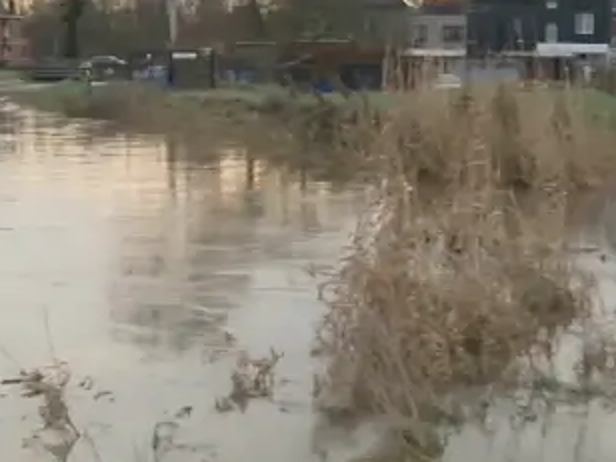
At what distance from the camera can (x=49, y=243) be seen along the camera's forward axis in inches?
617

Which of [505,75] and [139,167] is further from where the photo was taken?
[139,167]

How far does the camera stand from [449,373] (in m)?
9.15

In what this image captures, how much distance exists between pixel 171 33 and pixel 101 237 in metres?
46.8

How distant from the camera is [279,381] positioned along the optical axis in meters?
9.52

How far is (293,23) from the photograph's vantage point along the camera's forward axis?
53.9 m

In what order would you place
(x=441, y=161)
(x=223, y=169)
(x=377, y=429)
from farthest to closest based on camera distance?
1. (x=223, y=169)
2. (x=441, y=161)
3. (x=377, y=429)

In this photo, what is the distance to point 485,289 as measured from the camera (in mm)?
9828

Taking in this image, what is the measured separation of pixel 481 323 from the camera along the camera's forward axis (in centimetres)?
961

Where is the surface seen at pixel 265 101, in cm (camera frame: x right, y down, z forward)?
(-107, -325, 3754)

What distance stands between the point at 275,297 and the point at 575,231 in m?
4.68

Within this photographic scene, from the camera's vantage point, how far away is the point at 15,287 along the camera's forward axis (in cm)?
1286

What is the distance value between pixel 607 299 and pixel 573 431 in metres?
3.93

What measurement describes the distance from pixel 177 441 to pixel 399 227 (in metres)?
2.61

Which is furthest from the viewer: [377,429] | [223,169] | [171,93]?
[171,93]

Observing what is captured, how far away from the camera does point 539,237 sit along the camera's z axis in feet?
37.3

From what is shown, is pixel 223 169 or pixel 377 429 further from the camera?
pixel 223 169

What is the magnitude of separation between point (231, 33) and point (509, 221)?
4481 centimetres

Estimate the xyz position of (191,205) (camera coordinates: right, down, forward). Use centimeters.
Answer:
(-152, -34, 1949)

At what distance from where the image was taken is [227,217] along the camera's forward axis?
715 inches

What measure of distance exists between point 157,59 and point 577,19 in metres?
23.5

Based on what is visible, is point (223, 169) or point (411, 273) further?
point (223, 169)

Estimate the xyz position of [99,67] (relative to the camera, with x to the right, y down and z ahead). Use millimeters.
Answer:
(-9149, -7213, 65304)
